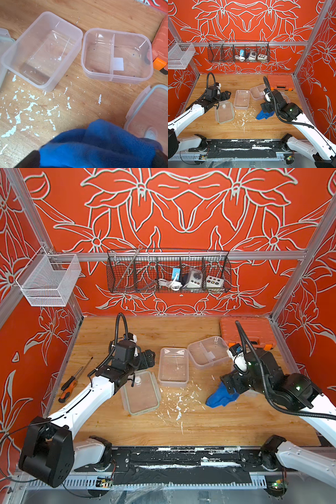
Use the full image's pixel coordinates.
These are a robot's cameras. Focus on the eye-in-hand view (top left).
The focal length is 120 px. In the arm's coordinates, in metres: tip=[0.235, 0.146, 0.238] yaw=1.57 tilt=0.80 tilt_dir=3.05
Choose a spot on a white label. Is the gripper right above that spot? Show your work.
White label: pixel (119, 63)
Spot straight below the gripper: (88, 140)
Error right in the picture ≈ 0.093 m
Error up in the picture ≈ 0.218 m
Picture right, in the arm's axes = (cos(yaw), sin(yaw)) = (cos(1.57), sin(1.57)) = (0.001, 1.000)
Picture up, in the arm's axes = (-sin(yaw), cos(yaw)) = (-1.000, 0.001)
Move = error right × picture right + error up × picture up = 0.093 × (0.001, 1.000) + 0.218 × (-1.000, 0.001) = (-0.218, 0.093) m
Target = tip + move = (0.235, 0.146) + (-0.218, 0.093) = (0.017, 0.239) m
Distance to move = √((-0.218)² + 0.093²) = 0.237 m
Lined up (within 0.02 m)? 0.237 ≥ 0.02, so no
